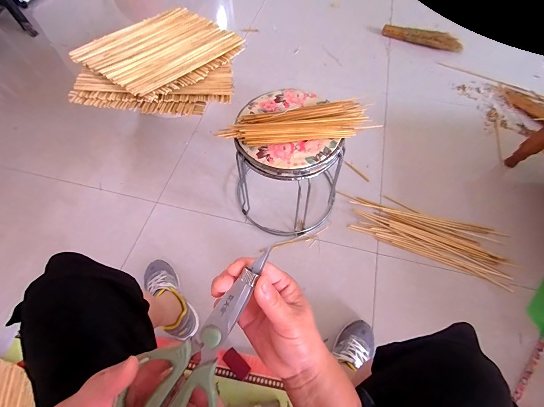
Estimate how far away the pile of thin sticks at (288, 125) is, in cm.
63.0
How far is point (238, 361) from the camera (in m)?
0.672
